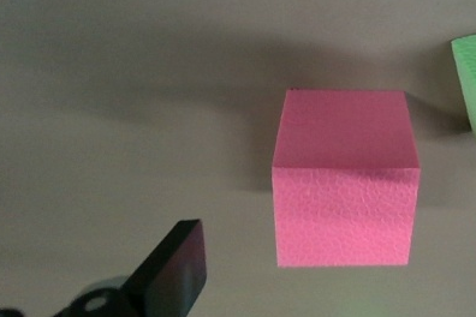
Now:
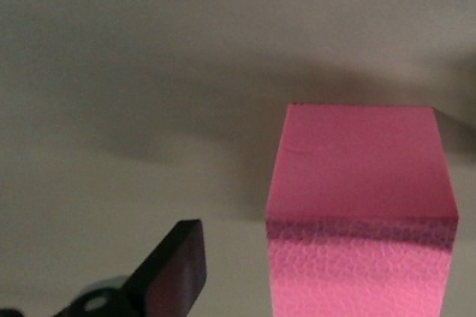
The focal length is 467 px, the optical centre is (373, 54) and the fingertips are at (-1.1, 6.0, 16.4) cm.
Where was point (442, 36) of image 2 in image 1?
[410, 33]
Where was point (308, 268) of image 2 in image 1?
[304, 212]
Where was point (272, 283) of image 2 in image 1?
[276, 226]
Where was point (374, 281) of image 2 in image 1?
[356, 223]
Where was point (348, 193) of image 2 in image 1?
[334, 151]
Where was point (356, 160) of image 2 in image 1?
[341, 128]
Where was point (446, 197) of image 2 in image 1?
[410, 152]
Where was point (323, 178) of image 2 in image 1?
[317, 143]
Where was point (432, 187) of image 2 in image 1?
[400, 146]
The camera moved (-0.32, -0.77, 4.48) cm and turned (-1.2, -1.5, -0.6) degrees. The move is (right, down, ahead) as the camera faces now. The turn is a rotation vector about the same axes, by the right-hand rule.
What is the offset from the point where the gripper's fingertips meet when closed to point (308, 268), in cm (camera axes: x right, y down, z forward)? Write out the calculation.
In image 1: (304, 212)
Lens distortion: small
Without the rotation = (304, 212) rotated by (1.2, 1.5, 0.6) degrees = (315, 200)
Parallax in y = 200 − 268 = -68 px
Pixels from centre = 200 − 54 = 146 px
Depth = (focal length × move down − pixels from centre × move ahead) ÷ parallax = (467 × (-0.77) − 146 × 4.48) ÷ (-68) = (-359.59 − 654.08) ÷ (-68) = -1013.67 ÷ (-68) = 14.9 cm
Right of the camera = (x − centre x) × depth ÷ focal length = (308 − 373) × 14.9 ÷ 467 = -2.1 cm
Down from the camera = (y − centre y) × depth ÷ focal length = (268 − 54) × 14.9 ÷ 467 = 6.8 cm
From the fingertips = (right, down, depth) − fingertips = (-2.1, 6.8, 14.9) − (-1.1, 6.0, 16.4) = (-1.0, 0.8, -1.5) cm
Between the fingers? yes
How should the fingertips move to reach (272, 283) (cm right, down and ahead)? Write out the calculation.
In image 1: (276, 226)
Lens distortion: small
Without the rotation = (276, 226) rotated by (1.2, 1.5, 0.6) degrees = (288, 213)
Parallax in y = 213 − 283 = -70 px
Pixels from centre = 213 − 54 = 159 px
Depth = (focal length × move down − pixels from centre × move ahead) ÷ parallax = (467 × (-0.77) − 159 × 4.48) ÷ (-70) = (-359.59 − 712.32) ÷ (-70) = -1071.91 ÷ (-70) = 15.3 cm
Right of the camera = (x − centre x) × depth ÷ focal length = (272 − 373) × 15.3 ÷ 467 = -3.3 cm
Down from the camera = (y − centre y) × depth ÷ focal length = (283 − 54) × 15.3 ÷ 467 = 7.5 cm
From the fingertips = (right, down, depth) − fingertips = (-3.3, 7.5, 15.3) − (-1.1, 6.0, 16.4) = (-2.2, 1.5, -1.1) cm
Between the fingers? maybe
